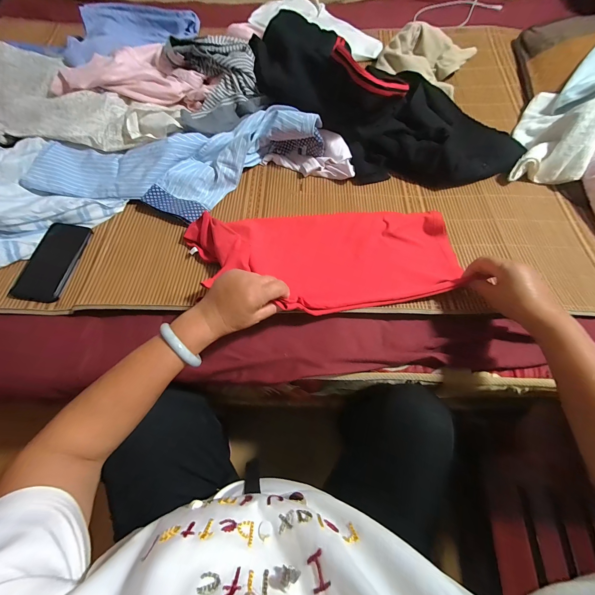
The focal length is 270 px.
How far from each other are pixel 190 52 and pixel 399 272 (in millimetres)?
669

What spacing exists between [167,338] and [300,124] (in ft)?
1.603

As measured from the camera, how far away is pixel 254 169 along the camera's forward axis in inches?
24.87

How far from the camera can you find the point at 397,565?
0.707 feet

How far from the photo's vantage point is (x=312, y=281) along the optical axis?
1.584 feet

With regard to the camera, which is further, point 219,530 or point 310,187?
point 310,187

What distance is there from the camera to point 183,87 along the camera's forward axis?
620mm

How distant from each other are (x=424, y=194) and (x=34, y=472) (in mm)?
775

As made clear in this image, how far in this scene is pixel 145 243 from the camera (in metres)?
0.560

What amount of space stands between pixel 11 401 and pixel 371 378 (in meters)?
1.006

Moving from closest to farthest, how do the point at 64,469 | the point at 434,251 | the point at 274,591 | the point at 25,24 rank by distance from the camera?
the point at 274,591, the point at 64,469, the point at 434,251, the point at 25,24

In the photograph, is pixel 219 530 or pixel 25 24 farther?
pixel 25 24

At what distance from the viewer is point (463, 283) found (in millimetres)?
456

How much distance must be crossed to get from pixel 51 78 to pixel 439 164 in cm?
92.8

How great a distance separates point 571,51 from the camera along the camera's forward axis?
70.9 cm

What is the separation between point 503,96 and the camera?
0.758m

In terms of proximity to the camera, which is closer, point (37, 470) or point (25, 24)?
point (37, 470)

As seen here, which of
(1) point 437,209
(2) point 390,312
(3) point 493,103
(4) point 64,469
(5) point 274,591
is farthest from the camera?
(3) point 493,103

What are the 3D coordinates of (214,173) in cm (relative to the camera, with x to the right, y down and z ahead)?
(-18.0, -26.9, 58.3)

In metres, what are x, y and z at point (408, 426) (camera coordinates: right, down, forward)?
(0.186, 0.218, 0.451)

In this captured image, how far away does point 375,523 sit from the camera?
0.257 m

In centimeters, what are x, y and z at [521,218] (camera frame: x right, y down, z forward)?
(48.5, -17.1, 58.2)

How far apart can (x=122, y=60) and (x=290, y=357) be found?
2.567 ft
